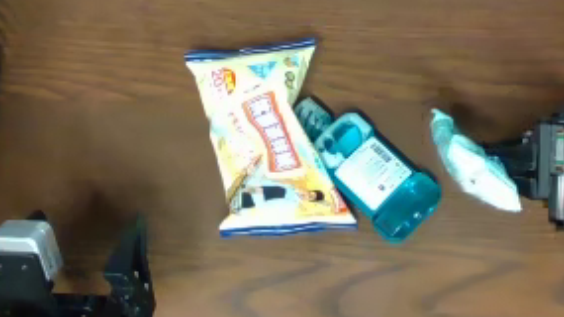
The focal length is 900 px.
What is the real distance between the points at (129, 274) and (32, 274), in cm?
7.8
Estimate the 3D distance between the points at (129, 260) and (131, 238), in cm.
2.6
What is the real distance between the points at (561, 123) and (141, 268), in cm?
36.3
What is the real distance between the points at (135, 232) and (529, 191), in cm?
33.1
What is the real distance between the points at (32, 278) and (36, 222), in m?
0.086
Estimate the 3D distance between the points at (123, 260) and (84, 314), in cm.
5.0
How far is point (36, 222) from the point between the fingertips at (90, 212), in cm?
4.9
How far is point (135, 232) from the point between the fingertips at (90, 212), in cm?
6.0
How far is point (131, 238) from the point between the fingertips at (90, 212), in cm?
6.6
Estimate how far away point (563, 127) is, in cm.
74.0
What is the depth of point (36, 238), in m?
0.775
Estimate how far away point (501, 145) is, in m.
0.809
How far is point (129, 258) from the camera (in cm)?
70.0
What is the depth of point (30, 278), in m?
0.699
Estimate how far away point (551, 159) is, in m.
0.751
